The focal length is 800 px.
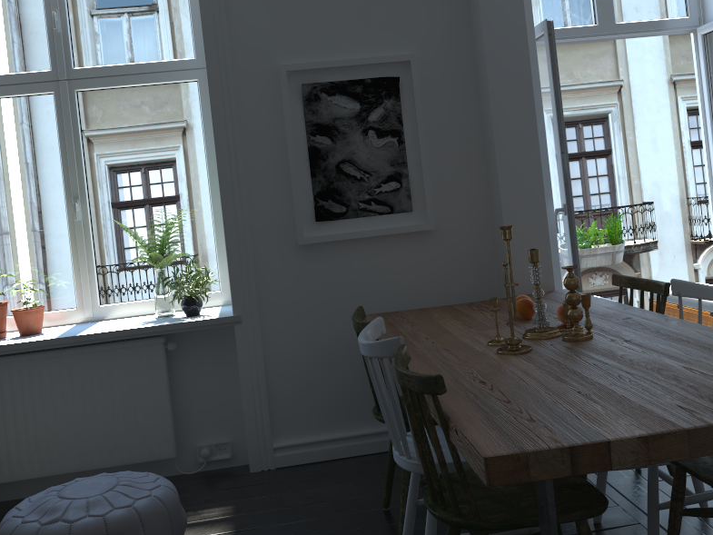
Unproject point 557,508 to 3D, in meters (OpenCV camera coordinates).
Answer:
(0.50, 0.59, 2.02)

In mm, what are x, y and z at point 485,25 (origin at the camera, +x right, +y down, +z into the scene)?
(627, -1172, 3790)

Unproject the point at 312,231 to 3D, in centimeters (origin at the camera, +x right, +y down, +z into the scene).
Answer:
(-22, -18, 397)

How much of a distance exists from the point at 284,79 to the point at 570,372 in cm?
224

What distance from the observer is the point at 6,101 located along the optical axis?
424cm

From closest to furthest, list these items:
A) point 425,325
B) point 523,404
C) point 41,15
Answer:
1. point 523,404
2. point 425,325
3. point 41,15

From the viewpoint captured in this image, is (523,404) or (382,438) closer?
(523,404)

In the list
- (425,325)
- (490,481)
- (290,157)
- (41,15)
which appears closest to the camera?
(490,481)

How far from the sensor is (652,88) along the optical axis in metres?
12.6

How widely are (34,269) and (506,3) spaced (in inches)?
111

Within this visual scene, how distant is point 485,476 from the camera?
1.63 m

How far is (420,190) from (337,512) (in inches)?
62.4

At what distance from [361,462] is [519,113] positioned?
1.86m

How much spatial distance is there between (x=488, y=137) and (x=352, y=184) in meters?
0.72

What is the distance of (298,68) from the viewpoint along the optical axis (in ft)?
12.7

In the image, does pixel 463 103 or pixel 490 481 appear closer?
pixel 490 481

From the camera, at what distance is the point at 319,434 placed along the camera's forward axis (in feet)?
13.3

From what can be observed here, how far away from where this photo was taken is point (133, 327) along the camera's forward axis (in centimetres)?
392

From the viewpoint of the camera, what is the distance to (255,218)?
12.9 ft

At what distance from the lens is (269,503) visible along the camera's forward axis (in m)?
3.55

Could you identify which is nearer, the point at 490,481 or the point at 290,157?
the point at 490,481

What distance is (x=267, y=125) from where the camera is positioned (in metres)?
3.91

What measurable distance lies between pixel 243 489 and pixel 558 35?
2.98 m
